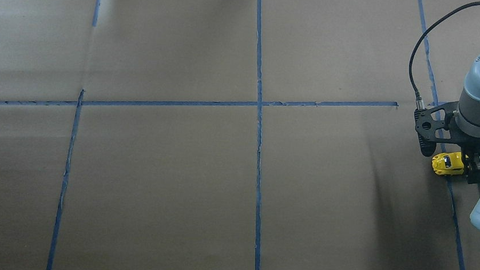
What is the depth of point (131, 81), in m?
0.919
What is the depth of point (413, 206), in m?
0.820
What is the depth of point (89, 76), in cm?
91.9
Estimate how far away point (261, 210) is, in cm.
81.3
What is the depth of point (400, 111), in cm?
89.4
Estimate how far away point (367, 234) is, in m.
0.793
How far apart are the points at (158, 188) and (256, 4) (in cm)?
50.9
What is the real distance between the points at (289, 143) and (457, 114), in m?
0.343
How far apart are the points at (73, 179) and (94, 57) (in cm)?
29.9
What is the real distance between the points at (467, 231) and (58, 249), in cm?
80.9
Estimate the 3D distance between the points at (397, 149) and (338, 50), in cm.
27.3
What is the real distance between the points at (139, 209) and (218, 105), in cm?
28.0
